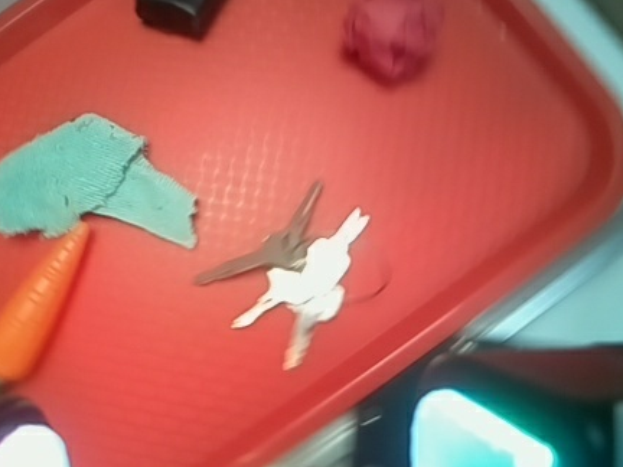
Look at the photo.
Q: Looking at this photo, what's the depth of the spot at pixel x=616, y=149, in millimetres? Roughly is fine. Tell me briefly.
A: From the viewpoint of this photo, the spot at pixel x=616, y=149 is 273mm away.
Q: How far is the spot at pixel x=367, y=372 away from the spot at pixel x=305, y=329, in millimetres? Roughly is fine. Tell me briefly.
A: The distance separating the spot at pixel x=367, y=372 and the spot at pixel x=305, y=329 is roughly 40mm.
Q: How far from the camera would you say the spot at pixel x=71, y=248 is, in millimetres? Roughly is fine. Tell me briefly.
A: The camera is separated from the spot at pixel x=71, y=248 by 247mm.
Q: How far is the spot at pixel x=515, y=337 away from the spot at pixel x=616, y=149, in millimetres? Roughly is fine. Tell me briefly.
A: The straight-line distance between the spot at pixel x=515, y=337 and the spot at pixel x=616, y=149 is 118mm.
